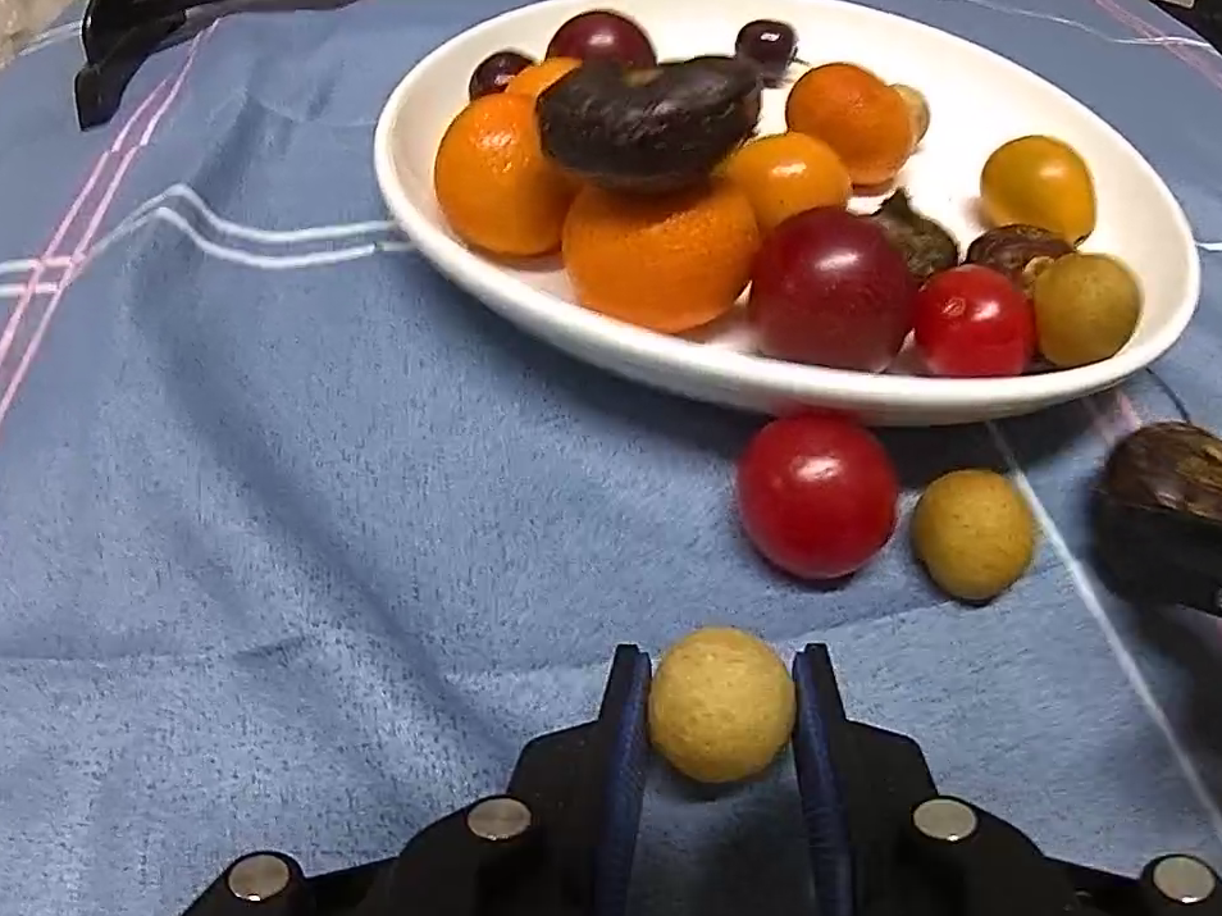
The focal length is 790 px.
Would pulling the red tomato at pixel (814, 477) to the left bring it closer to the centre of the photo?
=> yes
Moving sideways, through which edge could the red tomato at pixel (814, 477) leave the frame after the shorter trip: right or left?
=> right
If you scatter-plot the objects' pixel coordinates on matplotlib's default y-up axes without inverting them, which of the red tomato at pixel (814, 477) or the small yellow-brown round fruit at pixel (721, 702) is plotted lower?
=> the red tomato
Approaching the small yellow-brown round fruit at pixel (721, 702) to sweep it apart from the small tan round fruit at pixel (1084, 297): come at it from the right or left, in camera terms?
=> right
